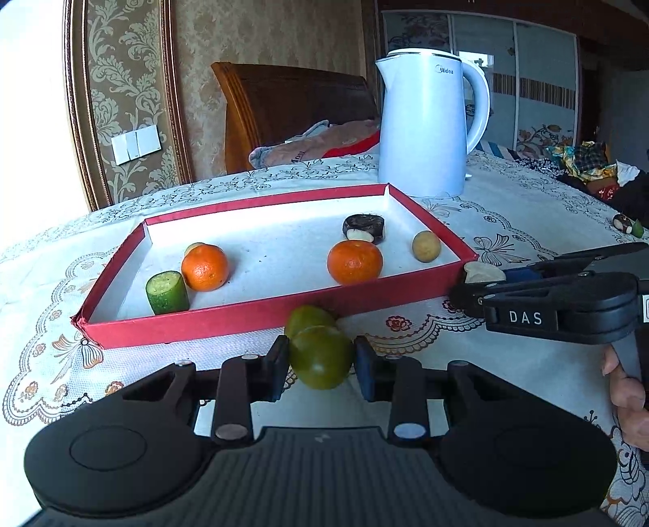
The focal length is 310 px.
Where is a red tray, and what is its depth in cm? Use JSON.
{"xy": [260, 312], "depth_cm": 20.0}
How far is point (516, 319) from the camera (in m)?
0.125
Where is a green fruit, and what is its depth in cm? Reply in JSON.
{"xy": [321, 357], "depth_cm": 13.6}
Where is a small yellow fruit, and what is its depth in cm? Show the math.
Location: (426, 245)
Edge pixels: (416, 234), (435, 259)
Size in the image = √((435 − 416)² + (259 − 234)²) = 31 px
True size ≈ 2.9 cm
Distance = focal length × true size ÷ size in the image = 310 × 2.9 ÷ 31 = 29.0 cm
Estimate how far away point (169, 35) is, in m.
0.707
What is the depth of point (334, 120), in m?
1.759
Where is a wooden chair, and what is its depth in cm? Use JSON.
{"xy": [284, 110], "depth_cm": 131.2}
